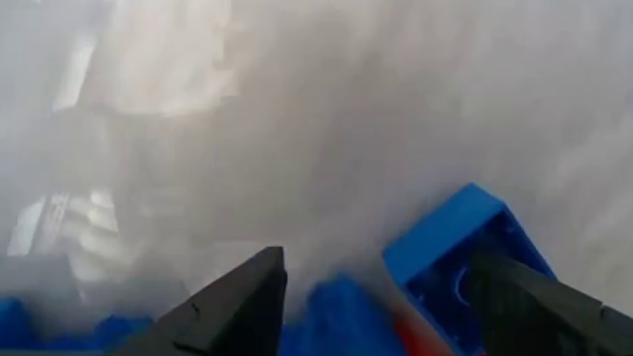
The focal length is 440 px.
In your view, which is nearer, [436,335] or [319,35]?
[319,35]

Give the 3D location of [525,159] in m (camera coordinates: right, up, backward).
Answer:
(0.056, 0.005, -0.117)

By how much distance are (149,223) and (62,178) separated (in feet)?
0.079

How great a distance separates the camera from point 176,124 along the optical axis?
0.363 feet

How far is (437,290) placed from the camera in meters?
0.117

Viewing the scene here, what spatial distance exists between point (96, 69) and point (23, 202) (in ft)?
0.134

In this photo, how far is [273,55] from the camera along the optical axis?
10.8cm

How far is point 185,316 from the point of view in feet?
0.228

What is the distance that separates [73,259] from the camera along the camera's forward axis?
0.118 meters

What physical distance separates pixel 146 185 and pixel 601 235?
0.129 metres

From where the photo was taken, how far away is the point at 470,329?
11.9 cm

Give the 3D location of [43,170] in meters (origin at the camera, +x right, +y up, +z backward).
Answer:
(-0.069, 0.002, -0.112)

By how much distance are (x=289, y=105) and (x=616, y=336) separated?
82 millimetres

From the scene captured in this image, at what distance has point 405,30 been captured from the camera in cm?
10.7

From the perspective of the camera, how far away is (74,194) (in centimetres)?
11.4

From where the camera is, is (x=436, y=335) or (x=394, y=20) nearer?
(x=394, y=20)

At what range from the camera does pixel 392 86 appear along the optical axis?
11.1 cm

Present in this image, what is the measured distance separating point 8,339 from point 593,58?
0.164m

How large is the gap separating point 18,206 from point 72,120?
28mm

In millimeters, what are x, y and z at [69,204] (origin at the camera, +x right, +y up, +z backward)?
(-65, -7, -114)
